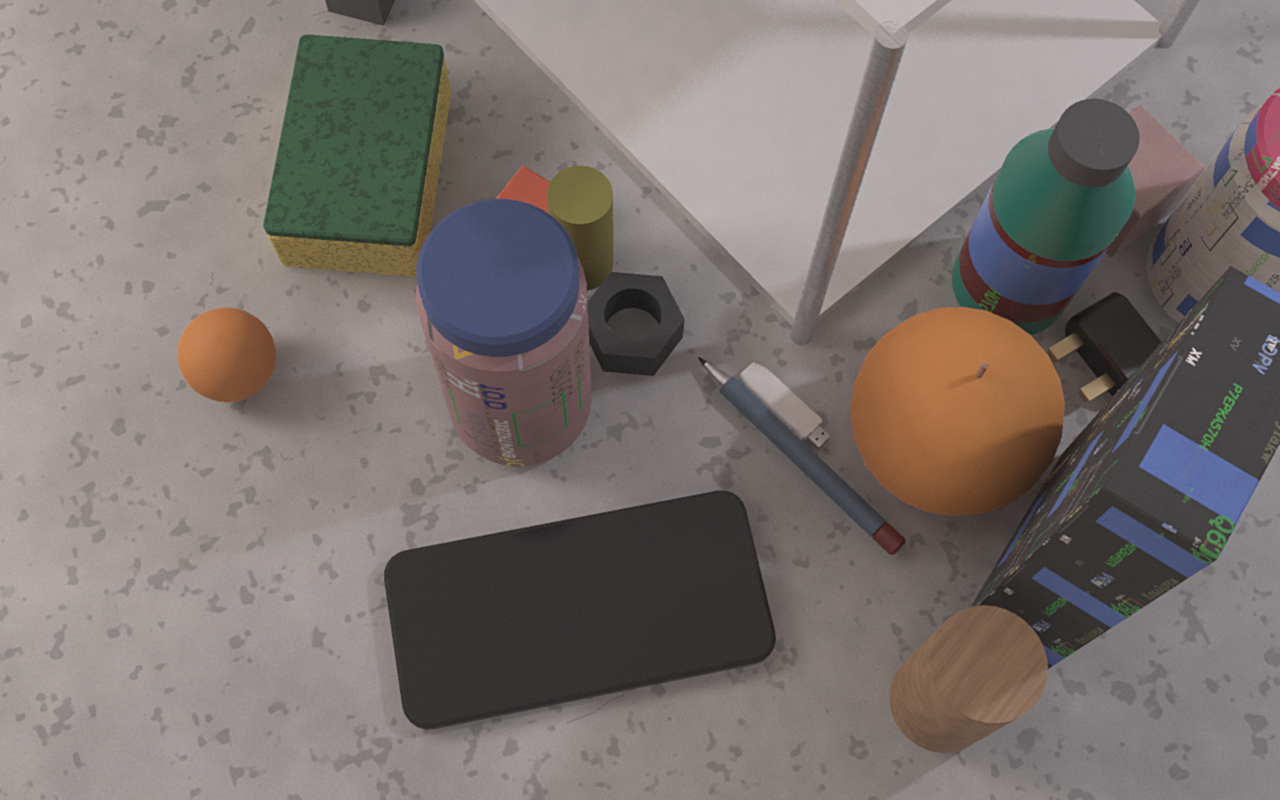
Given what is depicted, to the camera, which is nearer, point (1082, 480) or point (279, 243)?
point (1082, 480)

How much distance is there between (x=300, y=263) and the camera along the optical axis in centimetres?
63.1

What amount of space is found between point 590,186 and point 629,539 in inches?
5.71

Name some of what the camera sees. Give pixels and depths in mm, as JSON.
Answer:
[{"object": "plug", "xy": [1107, 343], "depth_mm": 609}]

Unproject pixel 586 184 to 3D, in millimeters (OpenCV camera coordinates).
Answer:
(-22, -88, 584)

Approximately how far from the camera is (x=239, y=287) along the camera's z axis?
634mm

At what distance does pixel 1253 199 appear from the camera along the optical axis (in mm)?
543

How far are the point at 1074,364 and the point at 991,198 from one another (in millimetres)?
98

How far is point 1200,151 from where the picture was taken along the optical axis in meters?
0.667

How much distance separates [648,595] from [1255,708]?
0.813 ft

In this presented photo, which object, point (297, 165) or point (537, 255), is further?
point (297, 165)

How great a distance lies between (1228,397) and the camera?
426 millimetres

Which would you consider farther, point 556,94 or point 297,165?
point 556,94

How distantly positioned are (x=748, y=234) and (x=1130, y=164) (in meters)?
0.167

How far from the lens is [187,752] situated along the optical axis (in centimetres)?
56.2

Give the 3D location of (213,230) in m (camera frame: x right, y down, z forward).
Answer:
(-0.192, -0.076, 0.644)

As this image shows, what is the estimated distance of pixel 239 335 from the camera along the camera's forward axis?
585 mm

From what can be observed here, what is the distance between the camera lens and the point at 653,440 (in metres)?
0.611
